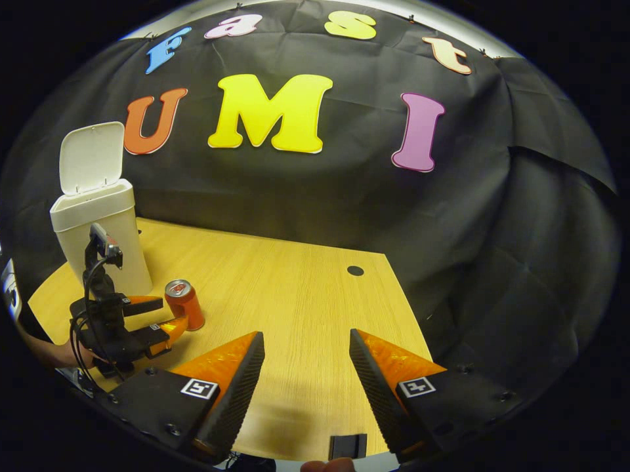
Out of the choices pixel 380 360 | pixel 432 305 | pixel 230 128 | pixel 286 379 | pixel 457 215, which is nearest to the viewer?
pixel 380 360

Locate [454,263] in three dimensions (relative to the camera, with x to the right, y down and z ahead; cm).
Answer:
(55.7, 11.9, 69.9)

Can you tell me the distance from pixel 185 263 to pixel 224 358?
0.530 meters

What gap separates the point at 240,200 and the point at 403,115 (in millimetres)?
589

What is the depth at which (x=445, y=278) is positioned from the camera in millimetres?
726

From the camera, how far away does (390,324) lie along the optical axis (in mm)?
429

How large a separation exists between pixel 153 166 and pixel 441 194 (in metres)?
1.007

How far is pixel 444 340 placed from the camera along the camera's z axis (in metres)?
0.667

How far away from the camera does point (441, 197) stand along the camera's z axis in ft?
1.981

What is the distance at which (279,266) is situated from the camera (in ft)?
1.957

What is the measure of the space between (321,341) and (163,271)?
45.5 cm

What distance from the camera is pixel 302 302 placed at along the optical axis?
0.473 metres

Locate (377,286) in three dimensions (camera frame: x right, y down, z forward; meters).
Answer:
(0.181, 0.164, 0.570)

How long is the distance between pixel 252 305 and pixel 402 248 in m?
0.552

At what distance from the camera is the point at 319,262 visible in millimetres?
649

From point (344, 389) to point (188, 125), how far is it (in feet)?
2.870

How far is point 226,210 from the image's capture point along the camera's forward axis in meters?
0.657

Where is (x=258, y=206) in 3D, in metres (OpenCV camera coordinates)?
(-0.178, -0.109, 0.650)

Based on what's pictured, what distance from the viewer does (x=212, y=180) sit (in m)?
0.596

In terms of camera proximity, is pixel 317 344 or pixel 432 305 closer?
pixel 317 344

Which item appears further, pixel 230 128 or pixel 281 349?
pixel 230 128

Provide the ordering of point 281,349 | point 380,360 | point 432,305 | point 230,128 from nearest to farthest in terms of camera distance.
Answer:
1. point 380,360
2. point 281,349
3. point 230,128
4. point 432,305

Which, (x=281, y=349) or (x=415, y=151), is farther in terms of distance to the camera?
(x=415, y=151)
